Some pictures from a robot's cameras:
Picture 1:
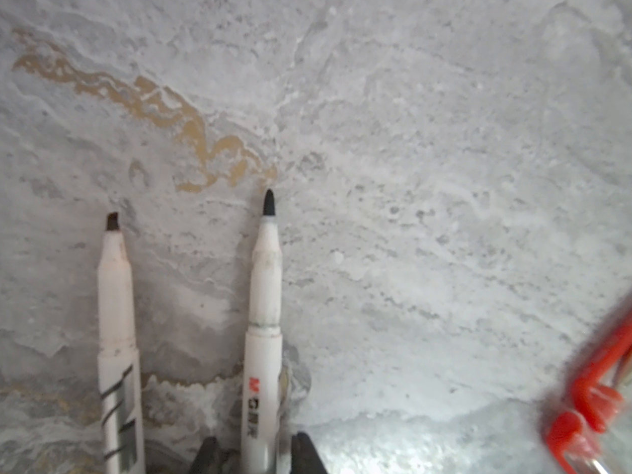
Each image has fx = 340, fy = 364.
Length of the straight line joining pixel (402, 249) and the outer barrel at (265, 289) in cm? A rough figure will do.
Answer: About 4 cm
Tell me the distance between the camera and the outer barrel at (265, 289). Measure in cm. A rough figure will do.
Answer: About 9 cm
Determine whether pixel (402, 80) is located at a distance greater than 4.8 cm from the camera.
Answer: Yep
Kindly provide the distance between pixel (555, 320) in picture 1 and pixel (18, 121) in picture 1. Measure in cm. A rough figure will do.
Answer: About 17 cm
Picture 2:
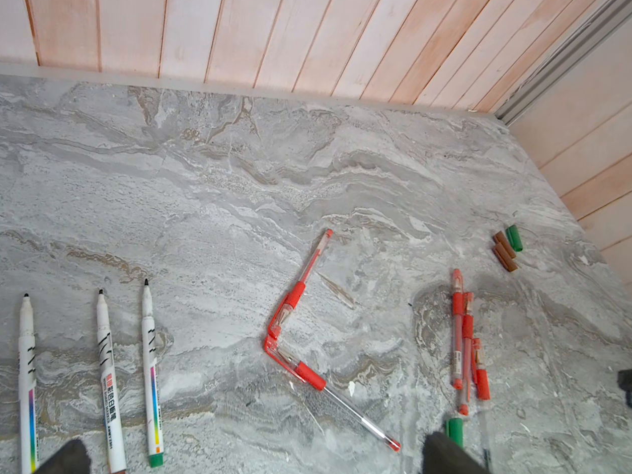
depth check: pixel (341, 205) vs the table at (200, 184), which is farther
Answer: Pixel (341, 205)
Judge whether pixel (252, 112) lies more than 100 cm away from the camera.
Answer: Nope
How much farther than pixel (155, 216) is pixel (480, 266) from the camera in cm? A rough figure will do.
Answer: About 21 cm
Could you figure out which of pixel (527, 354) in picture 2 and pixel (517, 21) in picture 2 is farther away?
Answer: Pixel (517, 21) in picture 2
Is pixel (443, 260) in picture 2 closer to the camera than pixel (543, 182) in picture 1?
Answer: Nope
